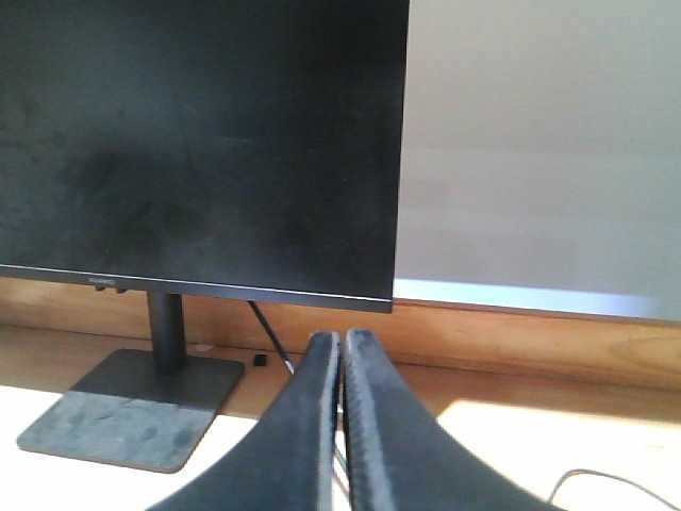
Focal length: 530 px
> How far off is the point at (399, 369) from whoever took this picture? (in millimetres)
about 648 mm
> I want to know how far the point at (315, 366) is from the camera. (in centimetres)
about 10.0 cm
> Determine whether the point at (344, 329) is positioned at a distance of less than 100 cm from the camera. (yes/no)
yes
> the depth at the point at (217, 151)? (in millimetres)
about 437 mm
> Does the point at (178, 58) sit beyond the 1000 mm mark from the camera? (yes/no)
no
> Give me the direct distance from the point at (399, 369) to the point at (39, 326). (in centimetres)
about 49.1 cm
